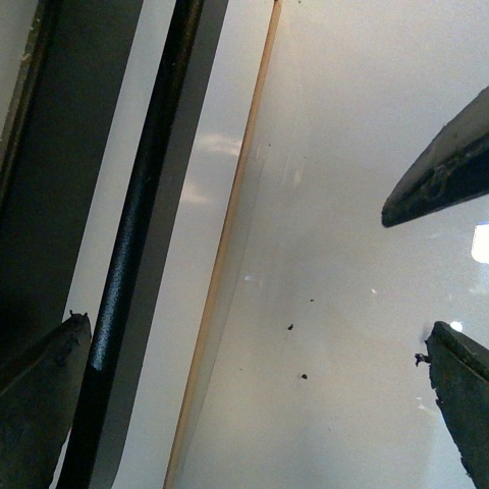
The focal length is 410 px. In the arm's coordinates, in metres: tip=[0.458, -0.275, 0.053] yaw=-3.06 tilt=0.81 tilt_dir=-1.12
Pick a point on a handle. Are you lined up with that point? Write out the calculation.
Handle: at (132, 246)
Going straight down, the gripper lands at: (316, 339)
Gap right in the picture ≈ -0.017 m
Gap up in the picture ≈ 0.016 m
Picture right, in the arm's axes = (cos(yaw), sin(yaw)) = (cos(-3.06), sin(-3.06)) = (-0.997, -0.082)
Picture up, in the arm's axes = (-sin(yaw), cos(yaw)) = (0.082, -0.997)
Move = gap right · picture right + gap up · picture up = -0.017 · (-0.997, -0.082) + 0.016 · (0.082, -0.997) = (0.018, -0.015) m
Target = tip + move = (0.458, -0.275) + (0.018, -0.015) = (0.476, -0.290) m
Distance to move = √(0.018² + (-0.015)²) = 0.023 m
Lined up (within 0.02 m)? 0.023 ≥ 0.02, so no
